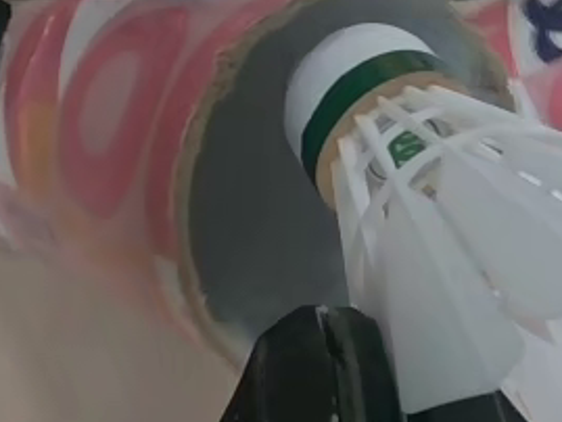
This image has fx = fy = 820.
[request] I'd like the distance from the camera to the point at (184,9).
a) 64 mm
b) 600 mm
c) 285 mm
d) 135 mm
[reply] d
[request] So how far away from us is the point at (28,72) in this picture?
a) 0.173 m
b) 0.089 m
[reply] a
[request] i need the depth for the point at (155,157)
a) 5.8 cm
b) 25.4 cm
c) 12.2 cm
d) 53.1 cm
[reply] c
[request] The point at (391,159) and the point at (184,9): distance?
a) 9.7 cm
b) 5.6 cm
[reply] b
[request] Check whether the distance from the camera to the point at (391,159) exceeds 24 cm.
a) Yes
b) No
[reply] b
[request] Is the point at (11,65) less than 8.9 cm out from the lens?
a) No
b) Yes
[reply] a
